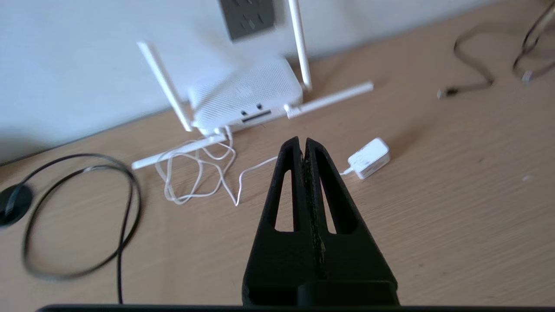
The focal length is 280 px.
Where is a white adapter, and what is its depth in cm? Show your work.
Position in the image: (369, 159)
Edges: (353, 171), (387, 146)
Span in the image = sqrt((387 - 353)^2 + (171 - 146)^2) = 42 px
True span: about 6.1 cm
Depth = focal length * true span / span in the image = 280 * 6.1 / 42 = 40.7 cm
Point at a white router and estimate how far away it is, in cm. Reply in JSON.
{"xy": [245, 99], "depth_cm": 52.7}
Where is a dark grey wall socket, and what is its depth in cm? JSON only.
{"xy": [247, 13], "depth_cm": 47.0}
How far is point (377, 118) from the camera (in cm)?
50.1
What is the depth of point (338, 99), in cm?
52.2
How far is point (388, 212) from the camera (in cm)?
42.3
